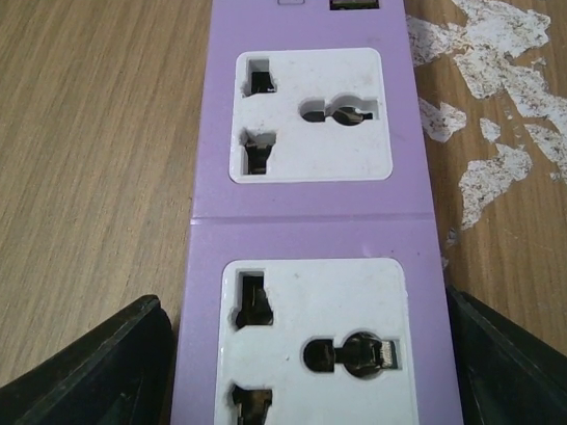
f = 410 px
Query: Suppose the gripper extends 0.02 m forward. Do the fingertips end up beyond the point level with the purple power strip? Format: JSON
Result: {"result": false}
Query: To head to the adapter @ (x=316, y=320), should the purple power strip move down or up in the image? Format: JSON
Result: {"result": "down"}
